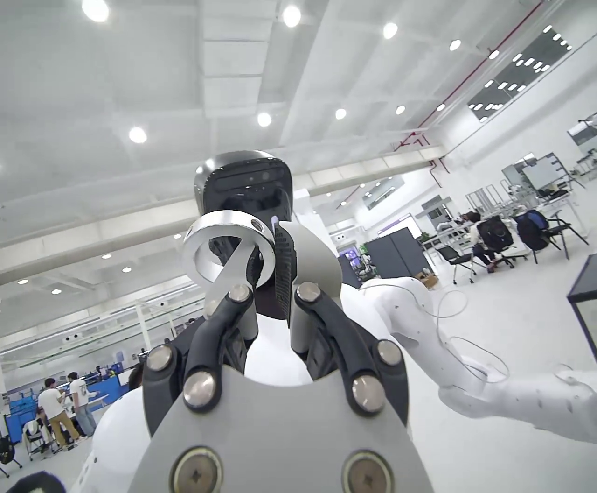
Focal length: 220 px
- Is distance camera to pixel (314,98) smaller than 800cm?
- yes
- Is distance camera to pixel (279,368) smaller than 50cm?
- yes
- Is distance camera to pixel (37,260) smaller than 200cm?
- no
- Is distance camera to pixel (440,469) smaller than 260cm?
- yes
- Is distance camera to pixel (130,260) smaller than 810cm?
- yes
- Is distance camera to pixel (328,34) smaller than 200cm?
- no
